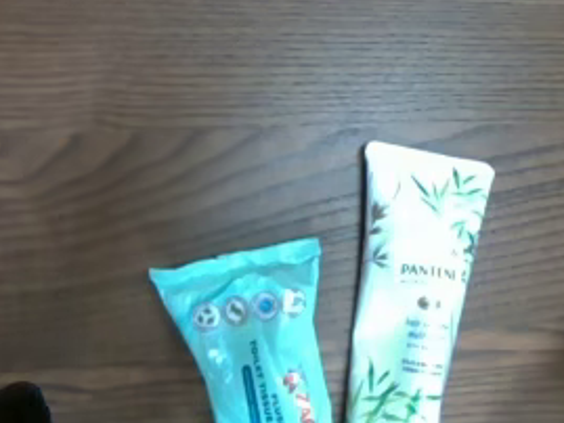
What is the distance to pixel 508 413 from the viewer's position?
1.275ft

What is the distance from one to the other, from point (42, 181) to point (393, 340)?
0.200 meters

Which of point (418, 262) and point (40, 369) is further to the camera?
point (40, 369)

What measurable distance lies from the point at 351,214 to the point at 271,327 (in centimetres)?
7.8

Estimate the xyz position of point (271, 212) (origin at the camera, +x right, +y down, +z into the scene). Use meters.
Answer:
(-0.004, 0.000, 0.383)

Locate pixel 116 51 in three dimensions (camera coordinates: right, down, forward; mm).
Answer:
(-87, -86, 379)

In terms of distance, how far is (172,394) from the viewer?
38.1 cm

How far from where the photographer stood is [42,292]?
378 mm

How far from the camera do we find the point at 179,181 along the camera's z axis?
38.1 centimetres

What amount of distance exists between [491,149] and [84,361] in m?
0.251

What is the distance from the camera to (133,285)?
38.0cm

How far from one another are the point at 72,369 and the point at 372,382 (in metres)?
0.156

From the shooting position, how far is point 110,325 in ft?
1.245

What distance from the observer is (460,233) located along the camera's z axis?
36.2 centimetres

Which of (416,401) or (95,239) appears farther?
(95,239)

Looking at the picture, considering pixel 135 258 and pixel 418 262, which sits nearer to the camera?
pixel 418 262

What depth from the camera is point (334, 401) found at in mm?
384

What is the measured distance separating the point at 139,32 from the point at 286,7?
8.0 cm

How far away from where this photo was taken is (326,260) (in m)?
0.384

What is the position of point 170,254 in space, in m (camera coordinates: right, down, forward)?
(-0.057, 0.023, 0.380)

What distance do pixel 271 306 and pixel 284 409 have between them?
0.052m
